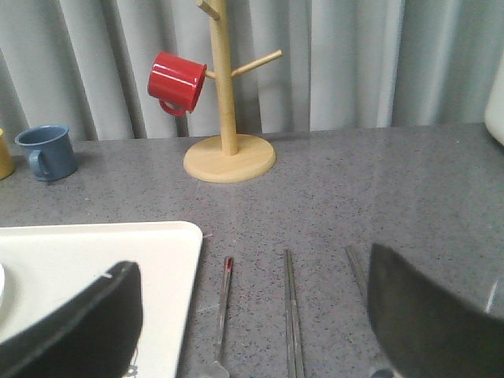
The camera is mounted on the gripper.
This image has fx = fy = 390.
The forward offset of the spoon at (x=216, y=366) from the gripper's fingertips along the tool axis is 150 mm.
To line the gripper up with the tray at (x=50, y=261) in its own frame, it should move 230 mm to the left and 170 mm down.
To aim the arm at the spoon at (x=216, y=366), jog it 32 mm to the left and 187 mm down.
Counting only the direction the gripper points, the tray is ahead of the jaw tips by 280 mm.
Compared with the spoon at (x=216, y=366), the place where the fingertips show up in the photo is higher.
